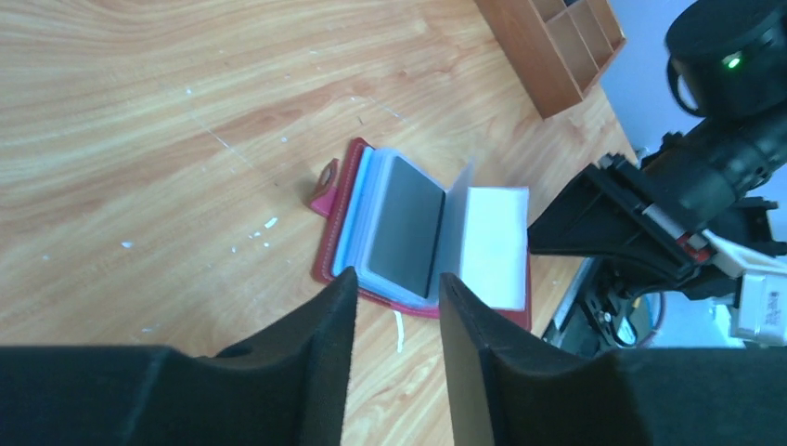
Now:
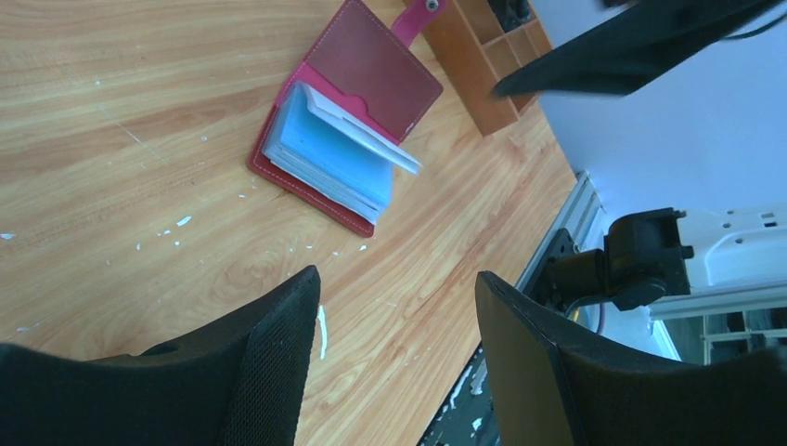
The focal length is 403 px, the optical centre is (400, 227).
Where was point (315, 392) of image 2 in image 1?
[394, 384]
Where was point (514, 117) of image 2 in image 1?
[578, 98]
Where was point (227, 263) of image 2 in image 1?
[311, 261]
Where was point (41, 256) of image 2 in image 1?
[155, 262]
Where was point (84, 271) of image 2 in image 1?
[191, 275]
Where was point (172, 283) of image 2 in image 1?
[265, 283]
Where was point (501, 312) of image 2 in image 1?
on the gripper
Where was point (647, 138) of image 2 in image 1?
hidden
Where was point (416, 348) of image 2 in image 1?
hidden
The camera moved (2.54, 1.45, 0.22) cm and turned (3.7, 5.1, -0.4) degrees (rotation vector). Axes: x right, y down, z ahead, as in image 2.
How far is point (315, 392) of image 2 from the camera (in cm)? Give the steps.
Match in image 1: (394, 384)
Lens distortion: small
Corrected for the turn = (394, 384) rotated by (-3.7, -5.1, 0.4) degrees = (356, 416)
Parallax in x = 356 − 315 = 41 px
Pixels from centre = 356 − 400 = -44 px
Depth = (focal length × move right − pixels from centre × move ahead) / parallax = (403 × 2.54 − (-44) × 0.22) / 41 = (1023.62 − (-9.68)) / 41 = 1033.3 / 41 = 25.2 cm
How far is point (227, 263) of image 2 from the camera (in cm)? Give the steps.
Match in image 1: (311, 261)
Lens distortion: small
Corrected for the turn = (311, 261) rotated by (-3.7, -5.1, 0.4) degrees = (271, 288)
Parallax in x = 271 − 227 = 44 px
Pixels from centre = 271 − 400 = -129 px
Depth = (focal length × move right − pixels from centre × move ahead) / parallax = (403 × 2.54 − (-129) × 0.22) / 44 = (1023.62 − (-28.38)) / 44 = 1052 / 44 = 23.9 cm
